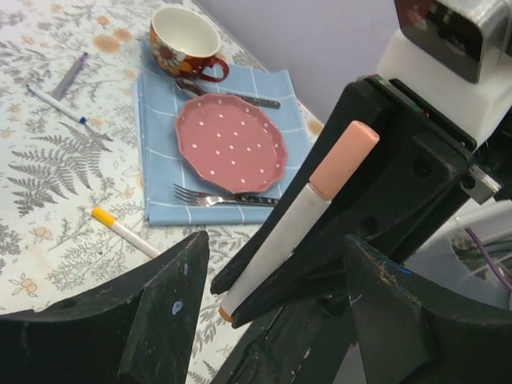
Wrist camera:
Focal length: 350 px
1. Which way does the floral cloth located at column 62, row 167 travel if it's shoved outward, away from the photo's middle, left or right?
left
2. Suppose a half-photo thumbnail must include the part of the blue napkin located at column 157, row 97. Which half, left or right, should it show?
left
